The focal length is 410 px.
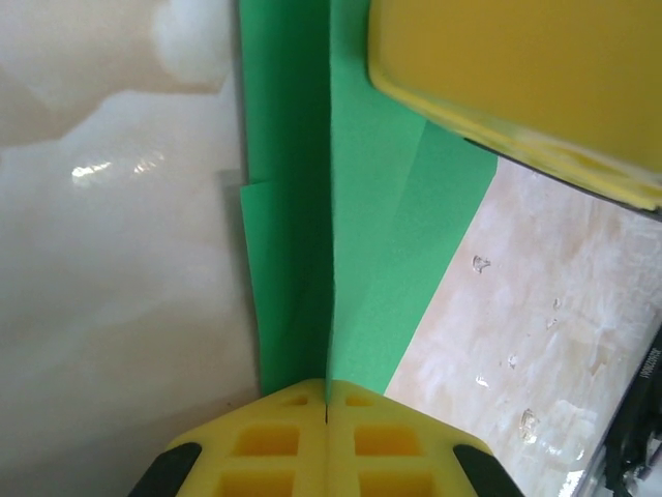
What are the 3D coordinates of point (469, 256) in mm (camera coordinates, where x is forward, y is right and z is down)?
(134, 48, 1)

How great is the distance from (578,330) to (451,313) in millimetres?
134

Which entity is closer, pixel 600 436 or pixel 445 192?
pixel 445 192

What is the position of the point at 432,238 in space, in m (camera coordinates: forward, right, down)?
(0.114, 0.030, -0.004)

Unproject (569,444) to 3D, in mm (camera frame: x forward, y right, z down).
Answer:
(236, 144, 113)

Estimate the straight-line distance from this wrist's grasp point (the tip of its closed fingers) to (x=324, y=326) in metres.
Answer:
0.019

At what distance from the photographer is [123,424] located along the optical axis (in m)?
0.067

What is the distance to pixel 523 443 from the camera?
18.8 cm

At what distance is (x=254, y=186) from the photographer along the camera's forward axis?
0.075 meters

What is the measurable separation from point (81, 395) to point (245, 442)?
1.08 inches

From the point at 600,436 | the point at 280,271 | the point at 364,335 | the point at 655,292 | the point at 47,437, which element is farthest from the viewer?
the point at 655,292

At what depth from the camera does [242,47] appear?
0.071m

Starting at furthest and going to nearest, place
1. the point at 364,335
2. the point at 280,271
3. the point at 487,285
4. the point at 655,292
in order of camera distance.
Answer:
the point at 655,292, the point at 487,285, the point at 364,335, the point at 280,271

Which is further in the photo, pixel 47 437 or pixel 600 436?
pixel 600 436

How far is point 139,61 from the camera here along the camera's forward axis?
62 mm

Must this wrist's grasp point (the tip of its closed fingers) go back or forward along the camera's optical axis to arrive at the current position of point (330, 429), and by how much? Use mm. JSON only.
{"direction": "back", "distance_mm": 26}

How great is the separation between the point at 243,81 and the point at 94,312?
0.047 m

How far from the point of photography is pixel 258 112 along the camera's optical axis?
7.3cm

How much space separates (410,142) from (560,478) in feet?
0.816

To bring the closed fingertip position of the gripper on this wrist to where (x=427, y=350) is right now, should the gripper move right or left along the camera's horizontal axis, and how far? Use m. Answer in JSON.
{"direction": "right", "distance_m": 0.031}

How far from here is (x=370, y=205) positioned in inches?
3.13

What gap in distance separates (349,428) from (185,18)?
0.240 feet

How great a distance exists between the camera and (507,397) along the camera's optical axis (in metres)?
0.169

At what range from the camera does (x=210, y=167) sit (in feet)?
0.236

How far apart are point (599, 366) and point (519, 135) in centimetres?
27.4

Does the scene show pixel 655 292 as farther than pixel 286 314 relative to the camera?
Yes

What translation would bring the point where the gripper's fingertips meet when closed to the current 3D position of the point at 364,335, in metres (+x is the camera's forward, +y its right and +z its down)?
(0.008, 0.009, -0.013)
